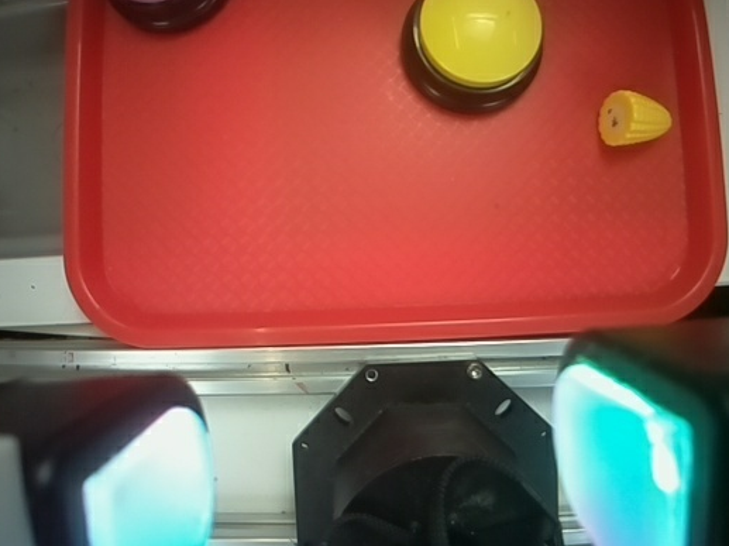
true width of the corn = 4 cm
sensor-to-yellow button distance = 25 cm
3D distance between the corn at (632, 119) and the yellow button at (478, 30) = 11 cm
